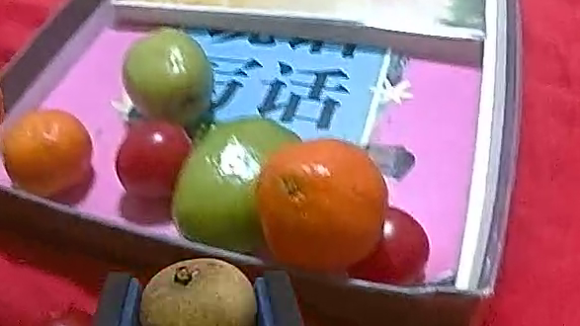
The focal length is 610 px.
<question>If the small brown fruit located at (199,305) gets picked up only if it is not farther from the camera than the red tomato located at (396,261), does the small brown fruit located at (199,305) get picked up?</question>
<answer>Yes.</answer>
<question>Suppose a depth-based mist overlay is applied to the picture. Which of the orange located at (319,194) or the small brown fruit located at (199,305) would be hidden more by the mist?</question>
<answer>The orange.</answer>
<question>Copying the photo's arrangement of the small brown fruit located at (199,305) and the orange located at (319,194) onto a shelf, which side would the small brown fruit located at (199,305) occupy, left or right?</question>
<answer>Left.</answer>
<question>Would a right-to-left scan of this photo reach the small brown fruit located at (199,305) before the orange located at (319,194)?</question>
<answer>No.</answer>
